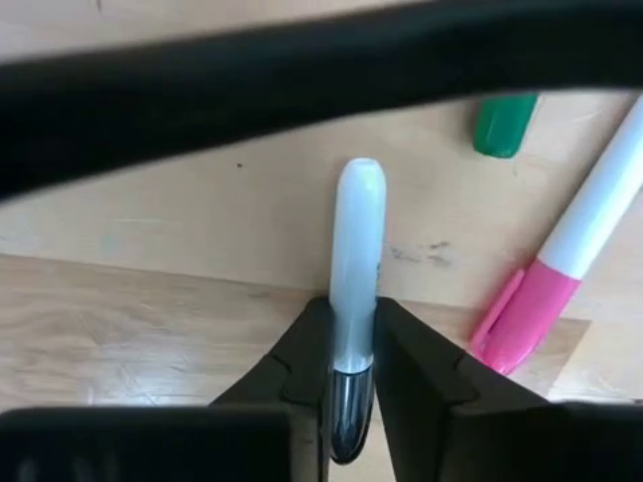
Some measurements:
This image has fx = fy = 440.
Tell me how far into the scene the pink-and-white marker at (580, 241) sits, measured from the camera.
I'd say 111 mm.

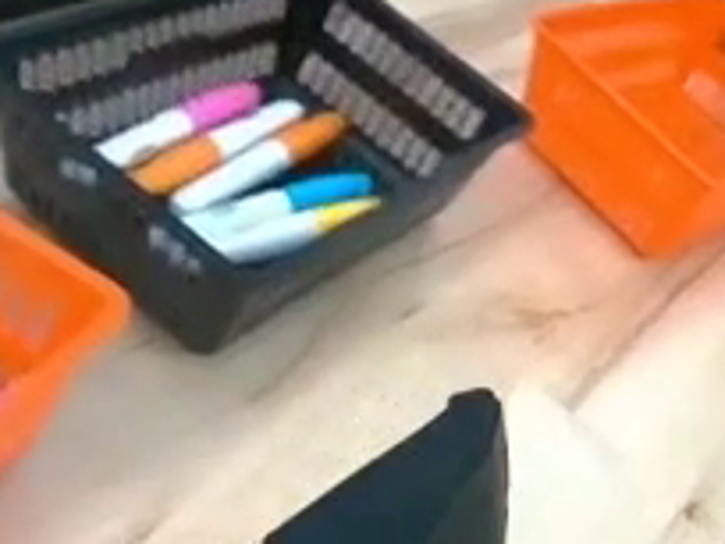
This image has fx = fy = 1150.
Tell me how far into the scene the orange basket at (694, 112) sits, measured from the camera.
I'd say 566 mm.

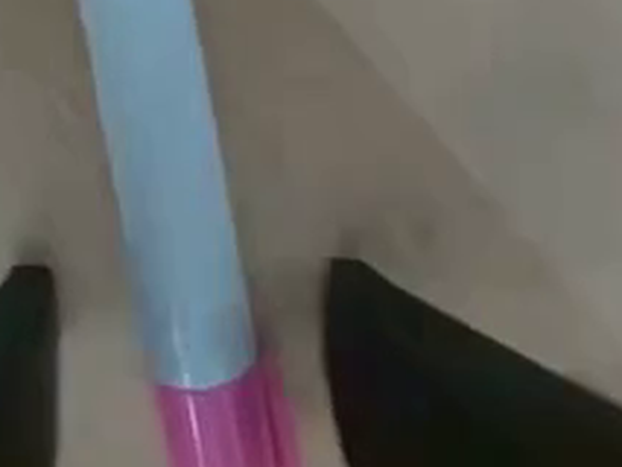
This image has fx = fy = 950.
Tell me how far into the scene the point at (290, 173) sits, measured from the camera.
I'd say 100 mm.

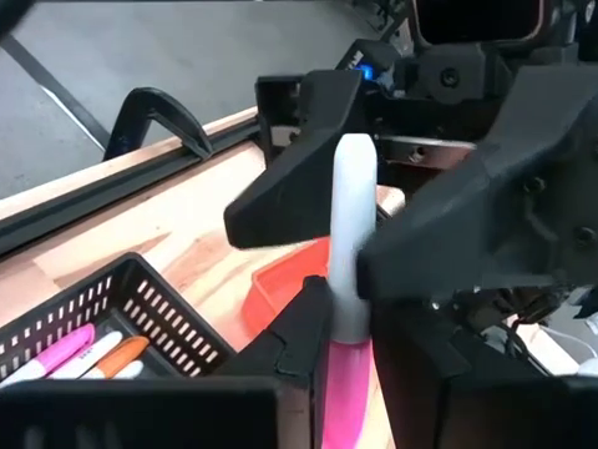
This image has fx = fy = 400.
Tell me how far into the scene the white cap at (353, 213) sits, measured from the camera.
I'd say 93 mm.

